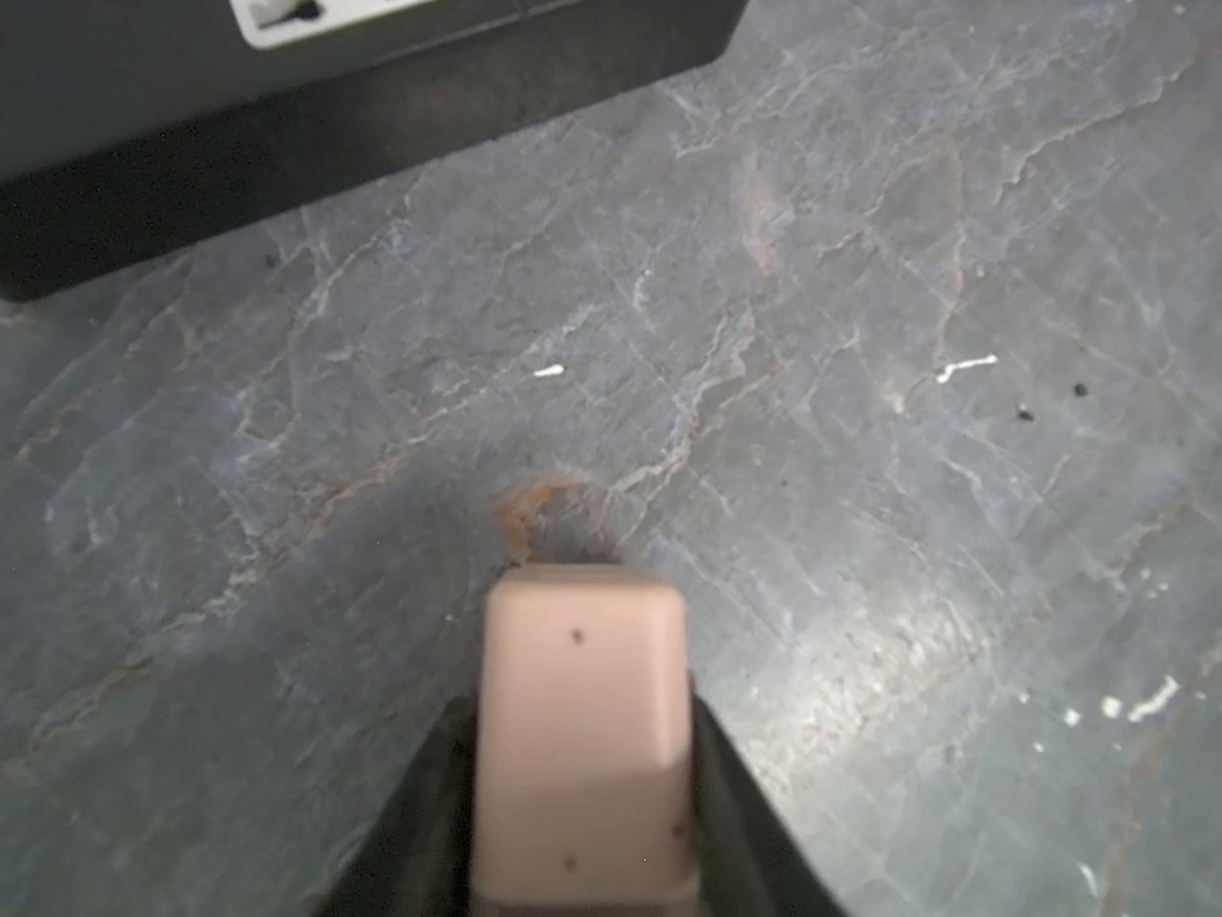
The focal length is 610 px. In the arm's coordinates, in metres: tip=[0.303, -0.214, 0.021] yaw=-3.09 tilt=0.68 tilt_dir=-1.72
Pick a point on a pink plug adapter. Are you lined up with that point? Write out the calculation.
Pink plug adapter: at (582, 678)
Going straight down, the gripper lands at: (572, 723)
Gap right in the image: about -0.002 m
Gap up in the image: about 0.011 m
Image right, in the arm's axes = (cos(yaw), sin(yaw)) = (cos(-3.09), sin(-3.09)) = (-0.999, -0.052)
Image up, in the arm's axes = (-sin(yaw), cos(yaw)) = (0.052, -0.999)
Move = gap right * image right + gap up * image up = -0.002 * (-0.999, -0.052) + 0.011 * (0.052, -0.999) = (0.003, -0.011) m
New position = tip + move = (0.303, -0.214) + (0.003, -0.011) = (0.306, -0.225) m
Distance to move = sqrt(0.003^2 + (-0.011)^2) = 0.011 m
Lined up (within 0.02 m)? 0.011 < 0.02, so yes
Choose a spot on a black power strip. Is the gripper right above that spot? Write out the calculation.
Black power strip: at (234, 18)
Going straight down, the gripper lands at: (572, 723)
Gap right in the image: about -0.054 m
Gap up in the image: about 0.099 m
Image right, in the arm's axes = (cos(yaw), sin(yaw)) = (cos(-3.09), sin(-3.09)) = (-0.999, -0.052)
Image up, in the arm's axes = (-sin(yaw), cos(yaw)) = (0.052, -0.999)
Move = gap right * image right + gap up * image up = -0.054 * (-0.999, -0.052) + 0.099 * (0.052, -0.999) = (0.059, -0.096) m
New position = tip + move = (0.303, -0.214) + (0.059, -0.096) = (0.362, -0.310) m
Distance to move = sqrt(0.059^2 + (-0.096)^2) = 0.113 m
Lined up (within 0.02 m)? 0.113 >= 0.02, so no
